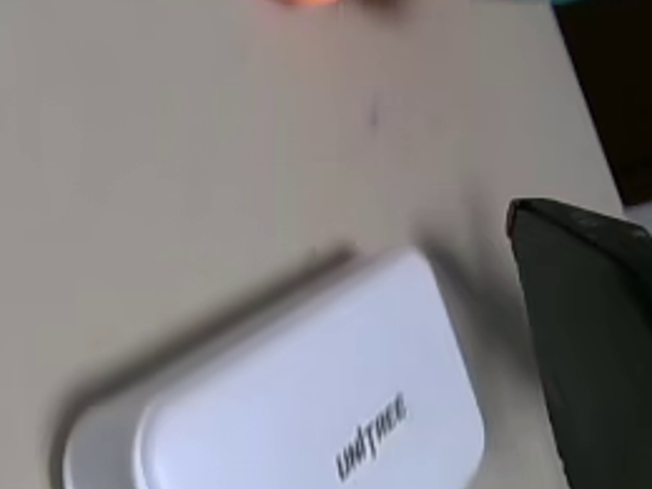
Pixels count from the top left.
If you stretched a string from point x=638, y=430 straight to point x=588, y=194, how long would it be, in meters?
0.710 m
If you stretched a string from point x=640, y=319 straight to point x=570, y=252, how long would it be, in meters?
0.018 m
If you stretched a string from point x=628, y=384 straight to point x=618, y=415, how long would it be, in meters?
0.004 m
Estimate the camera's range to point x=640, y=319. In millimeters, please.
Its depth is about 97 mm.
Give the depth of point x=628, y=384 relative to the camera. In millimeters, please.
It's roughly 99 mm from the lens.
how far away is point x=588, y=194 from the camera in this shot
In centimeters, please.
78.5 cm, roughly.
